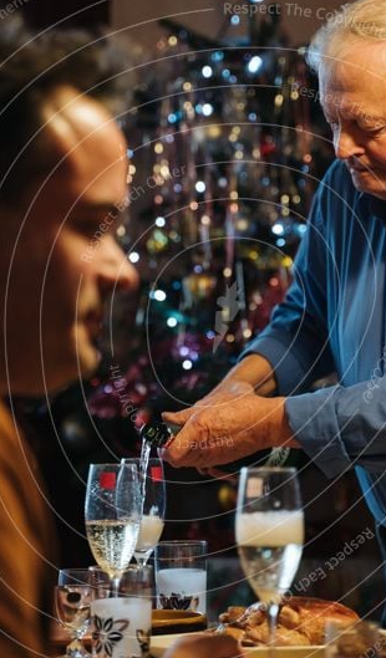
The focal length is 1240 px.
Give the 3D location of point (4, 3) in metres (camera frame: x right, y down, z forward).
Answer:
(-0.67, -1.16, 4.47)

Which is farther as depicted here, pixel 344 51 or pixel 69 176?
pixel 344 51

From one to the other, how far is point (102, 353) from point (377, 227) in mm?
2314

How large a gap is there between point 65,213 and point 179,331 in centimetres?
283

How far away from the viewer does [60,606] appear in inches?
64.9

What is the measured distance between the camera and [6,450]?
1.11 m

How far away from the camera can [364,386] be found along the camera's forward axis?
2.03 meters

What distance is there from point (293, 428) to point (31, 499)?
94 cm

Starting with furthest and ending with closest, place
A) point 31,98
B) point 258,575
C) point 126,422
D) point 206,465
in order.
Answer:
point 126,422
point 206,465
point 31,98
point 258,575

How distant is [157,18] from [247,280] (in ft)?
3.33

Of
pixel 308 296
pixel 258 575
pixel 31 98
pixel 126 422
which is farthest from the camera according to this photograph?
pixel 126 422

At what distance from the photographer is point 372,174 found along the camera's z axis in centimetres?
225

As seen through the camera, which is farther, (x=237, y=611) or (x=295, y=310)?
(x=295, y=310)

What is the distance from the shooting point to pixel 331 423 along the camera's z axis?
201 cm

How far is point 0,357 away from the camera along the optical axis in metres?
1.24

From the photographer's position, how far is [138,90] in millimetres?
4731

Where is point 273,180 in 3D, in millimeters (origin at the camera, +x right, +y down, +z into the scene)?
(314, -580, 4856)

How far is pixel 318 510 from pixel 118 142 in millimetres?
3314

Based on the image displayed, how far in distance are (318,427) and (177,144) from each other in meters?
3.09

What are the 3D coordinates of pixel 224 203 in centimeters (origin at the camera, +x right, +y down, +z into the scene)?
(12, -48, 476)

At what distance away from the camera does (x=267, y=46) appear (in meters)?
4.40

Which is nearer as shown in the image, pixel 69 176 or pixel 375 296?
pixel 69 176

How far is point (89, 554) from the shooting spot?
4.47 metres
